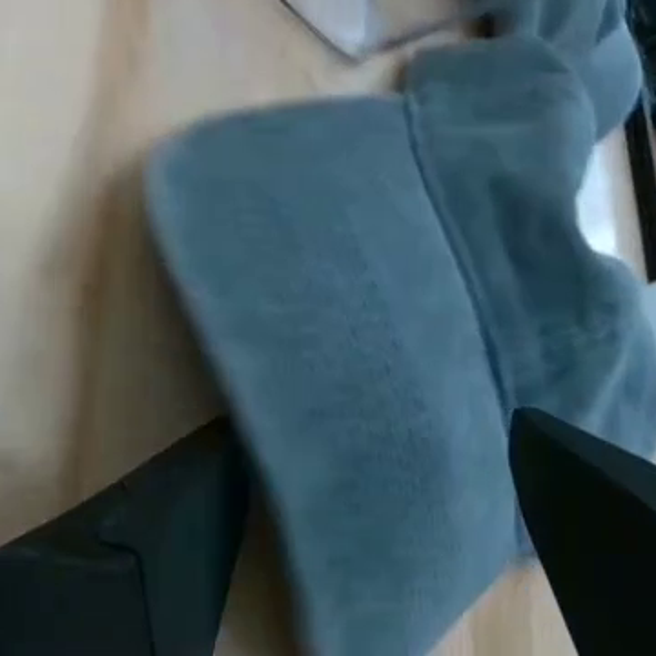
In the approach direction, what's the distance between the fingertips and the hat? Answer in inches.
Answer:
1.5 inches.
Compute the x-y correction (tool frame, no approach) needed to point the gripper at the hat. Answer in inches.
Answer:
Right: 0.4 inches; up: 0.5 inches.
